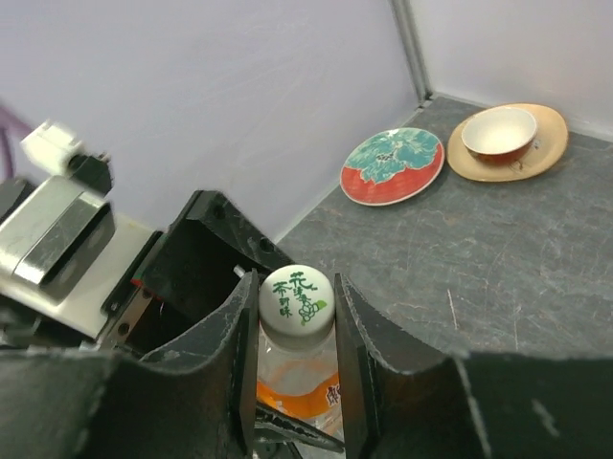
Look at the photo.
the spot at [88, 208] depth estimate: 5.7 in
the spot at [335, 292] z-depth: 5.4 in
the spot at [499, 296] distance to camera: 21.5 in
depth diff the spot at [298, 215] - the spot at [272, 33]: 7.1 in
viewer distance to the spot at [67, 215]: 5.6 in
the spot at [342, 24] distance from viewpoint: 29.2 in
